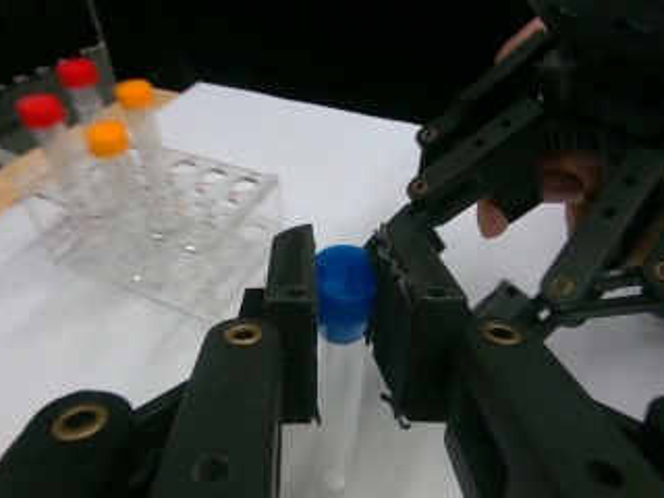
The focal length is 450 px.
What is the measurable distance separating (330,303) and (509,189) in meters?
0.118

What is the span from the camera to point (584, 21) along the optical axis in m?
0.139

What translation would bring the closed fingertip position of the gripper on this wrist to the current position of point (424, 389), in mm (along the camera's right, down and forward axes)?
(13, 16, -38)

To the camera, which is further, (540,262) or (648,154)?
(540,262)

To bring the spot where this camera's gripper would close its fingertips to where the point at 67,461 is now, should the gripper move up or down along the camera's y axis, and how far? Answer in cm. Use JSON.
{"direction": "down", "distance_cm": 1.7}

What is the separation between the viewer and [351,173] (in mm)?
416

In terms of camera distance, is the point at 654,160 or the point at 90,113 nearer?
the point at 654,160

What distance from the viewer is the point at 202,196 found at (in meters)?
0.272

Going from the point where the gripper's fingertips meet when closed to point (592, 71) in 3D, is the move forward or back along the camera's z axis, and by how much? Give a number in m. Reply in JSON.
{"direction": "forward", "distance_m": 0.029}

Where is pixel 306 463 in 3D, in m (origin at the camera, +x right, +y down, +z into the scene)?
(-0.013, 0.108, 0.226)

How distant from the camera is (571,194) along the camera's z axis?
182mm

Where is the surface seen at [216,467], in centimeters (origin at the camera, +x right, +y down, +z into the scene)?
(-1.3, 2.4, 4.8)

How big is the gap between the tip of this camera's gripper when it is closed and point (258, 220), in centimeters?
18.7

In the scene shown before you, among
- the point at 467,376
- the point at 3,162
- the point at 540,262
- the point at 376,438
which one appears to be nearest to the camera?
the point at 467,376

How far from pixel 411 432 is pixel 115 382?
0.557 ft

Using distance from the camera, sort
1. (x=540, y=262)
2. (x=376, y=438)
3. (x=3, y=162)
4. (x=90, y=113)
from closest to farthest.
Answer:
(x=376, y=438), (x=90, y=113), (x=540, y=262), (x=3, y=162)

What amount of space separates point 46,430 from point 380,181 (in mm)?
371

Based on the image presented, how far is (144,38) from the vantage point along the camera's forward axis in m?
1.301

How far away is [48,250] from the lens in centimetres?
32.8

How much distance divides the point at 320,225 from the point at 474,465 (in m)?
0.301

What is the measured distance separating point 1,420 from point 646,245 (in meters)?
0.304

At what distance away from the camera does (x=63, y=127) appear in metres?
0.247

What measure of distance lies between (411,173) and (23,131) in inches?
72.37

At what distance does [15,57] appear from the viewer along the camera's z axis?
1.911 m

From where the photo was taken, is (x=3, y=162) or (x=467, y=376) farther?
(x=3, y=162)

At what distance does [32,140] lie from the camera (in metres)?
1.625

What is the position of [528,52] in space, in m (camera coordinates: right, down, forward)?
(0.067, -0.067, 0.158)
